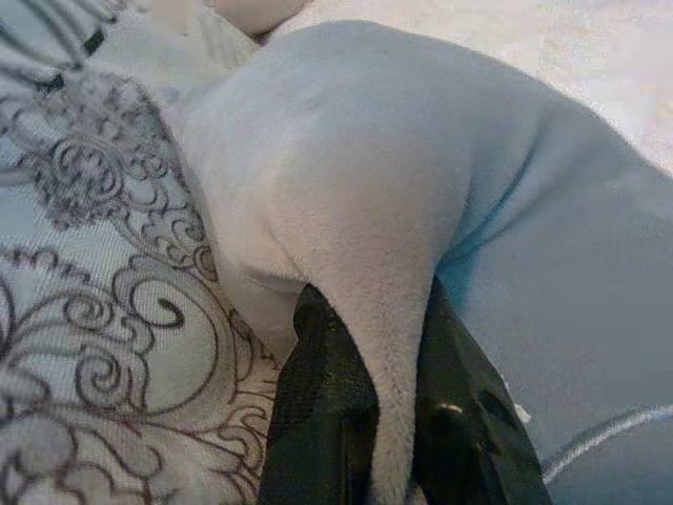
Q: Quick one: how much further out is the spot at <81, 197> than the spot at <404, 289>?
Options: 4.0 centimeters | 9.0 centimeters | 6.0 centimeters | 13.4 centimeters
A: 9.0 centimeters
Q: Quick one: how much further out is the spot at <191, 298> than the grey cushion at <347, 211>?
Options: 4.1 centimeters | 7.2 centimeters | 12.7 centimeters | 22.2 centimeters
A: 7.2 centimeters
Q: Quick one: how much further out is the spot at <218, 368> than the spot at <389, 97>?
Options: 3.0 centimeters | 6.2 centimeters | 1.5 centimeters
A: 3.0 centimeters
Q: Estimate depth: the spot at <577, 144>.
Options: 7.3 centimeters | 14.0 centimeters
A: 14.0 centimeters
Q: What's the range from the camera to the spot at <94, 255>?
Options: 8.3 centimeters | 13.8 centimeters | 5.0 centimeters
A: 13.8 centimeters
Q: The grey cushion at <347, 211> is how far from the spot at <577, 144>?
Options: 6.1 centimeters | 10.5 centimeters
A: 10.5 centimeters
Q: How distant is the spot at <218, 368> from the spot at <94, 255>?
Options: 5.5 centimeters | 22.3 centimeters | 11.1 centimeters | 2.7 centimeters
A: 5.5 centimeters
